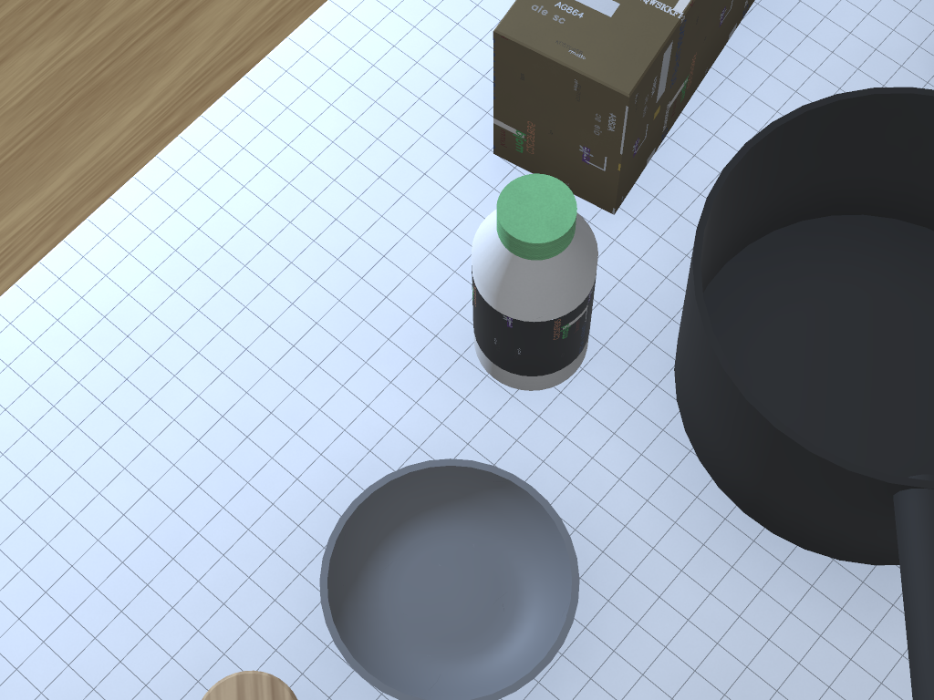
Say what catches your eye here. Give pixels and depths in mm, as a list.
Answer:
- bottle [533, 284]: 614 mm

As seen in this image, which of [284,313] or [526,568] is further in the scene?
[284,313]

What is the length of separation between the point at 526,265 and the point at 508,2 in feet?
0.712

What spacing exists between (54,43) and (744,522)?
130.4cm

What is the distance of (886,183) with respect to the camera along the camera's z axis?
2.285ft

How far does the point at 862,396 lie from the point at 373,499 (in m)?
0.211

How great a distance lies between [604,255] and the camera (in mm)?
718

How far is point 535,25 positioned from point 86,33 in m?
1.218

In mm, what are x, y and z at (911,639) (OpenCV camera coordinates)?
(149, 97, 543)

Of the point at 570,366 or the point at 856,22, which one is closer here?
the point at 570,366

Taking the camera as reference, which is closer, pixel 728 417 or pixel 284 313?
pixel 728 417

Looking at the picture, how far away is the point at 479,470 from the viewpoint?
25.70 inches

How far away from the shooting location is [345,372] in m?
0.696

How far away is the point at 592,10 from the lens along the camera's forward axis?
660mm

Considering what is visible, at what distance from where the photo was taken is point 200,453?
0.681 metres

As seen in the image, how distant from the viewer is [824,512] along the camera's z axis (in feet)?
2.018

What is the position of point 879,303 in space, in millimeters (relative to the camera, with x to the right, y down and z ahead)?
(179, -20, 701)

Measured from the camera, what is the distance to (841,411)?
68.0cm
